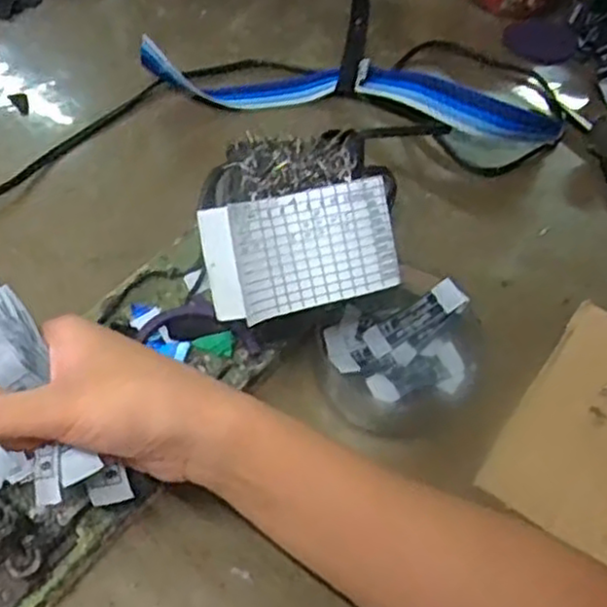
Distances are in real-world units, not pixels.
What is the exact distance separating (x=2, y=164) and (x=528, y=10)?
0.54 metres

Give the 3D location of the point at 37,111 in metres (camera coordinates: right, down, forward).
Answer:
(-0.216, -0.156, 0.582)

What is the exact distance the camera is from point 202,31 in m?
0.69

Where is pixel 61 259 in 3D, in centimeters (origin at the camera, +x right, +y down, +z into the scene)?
(-16.3, -3.0, 48.7)

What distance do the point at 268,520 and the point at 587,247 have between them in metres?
0.35

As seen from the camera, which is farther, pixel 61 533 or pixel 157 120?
pixel 157 120

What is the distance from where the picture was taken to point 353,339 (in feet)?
1.51

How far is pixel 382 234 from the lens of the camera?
0.40 meters

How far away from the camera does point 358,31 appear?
2.279ft

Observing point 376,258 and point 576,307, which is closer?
point 376,258

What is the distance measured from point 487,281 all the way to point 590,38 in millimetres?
346

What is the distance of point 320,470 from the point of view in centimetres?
31.0

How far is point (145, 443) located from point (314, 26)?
1.747ft

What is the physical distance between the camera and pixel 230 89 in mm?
621

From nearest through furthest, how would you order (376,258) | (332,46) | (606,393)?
(376,258) → (606,393) → (332,46)

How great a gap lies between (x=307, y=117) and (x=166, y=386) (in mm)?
347

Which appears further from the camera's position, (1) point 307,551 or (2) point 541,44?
(2) point 541,44

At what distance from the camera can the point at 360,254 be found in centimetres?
39.4

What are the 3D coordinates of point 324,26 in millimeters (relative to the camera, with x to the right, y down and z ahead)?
(21, -272, 709)

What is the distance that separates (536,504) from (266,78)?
42.1 centimetres

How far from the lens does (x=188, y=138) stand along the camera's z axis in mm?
558

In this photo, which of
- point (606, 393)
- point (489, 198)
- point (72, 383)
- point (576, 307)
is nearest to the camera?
point (72, 383)

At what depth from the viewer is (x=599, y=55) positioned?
70.6cm
